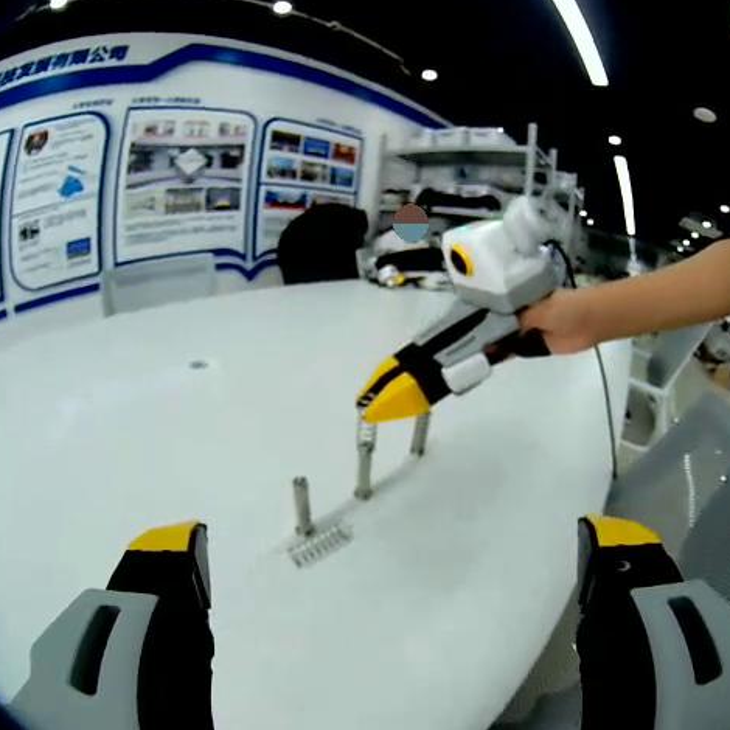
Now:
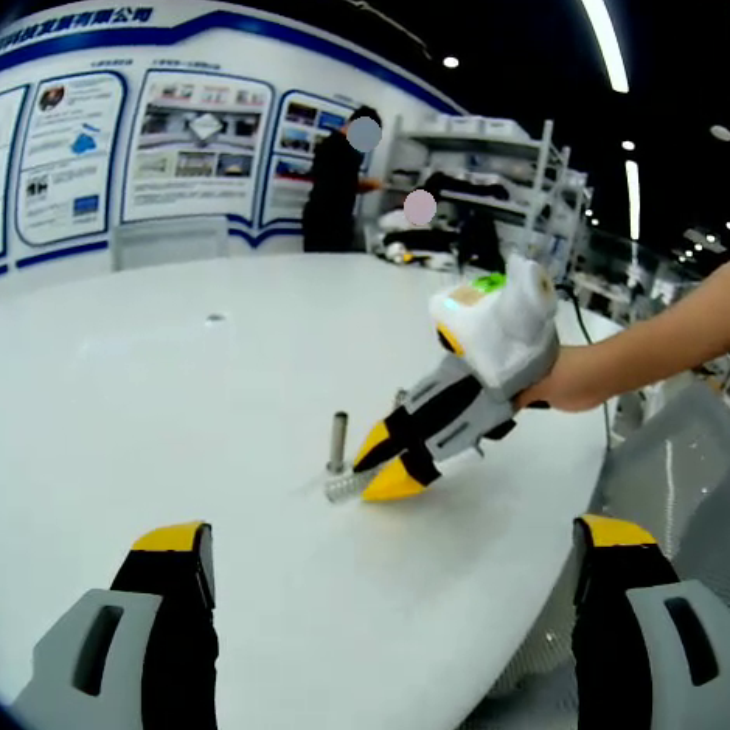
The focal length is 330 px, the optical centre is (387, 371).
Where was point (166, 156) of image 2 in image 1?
[154, 194]
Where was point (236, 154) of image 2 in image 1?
[224, 187]
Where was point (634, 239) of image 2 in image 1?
[631, 235]
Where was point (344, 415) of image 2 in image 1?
[304, 483]
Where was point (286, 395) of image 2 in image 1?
[262, 447]
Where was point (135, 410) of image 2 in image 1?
[115, 469]
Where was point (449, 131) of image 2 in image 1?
[435, 145]
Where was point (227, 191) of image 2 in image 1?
[217, 226]
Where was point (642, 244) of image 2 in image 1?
[639, 239]
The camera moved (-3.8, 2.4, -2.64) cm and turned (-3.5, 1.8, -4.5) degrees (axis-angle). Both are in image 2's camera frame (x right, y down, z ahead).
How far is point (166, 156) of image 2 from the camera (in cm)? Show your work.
In image 1: (154, 194)
Lens distortion: too large to triangulate
Depth by eye: about 134.8 cm
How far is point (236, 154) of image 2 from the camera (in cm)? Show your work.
In image 1: (224, 187)
Lens distortion: too large to triangulate
Depth by eye: about 168.7 cm
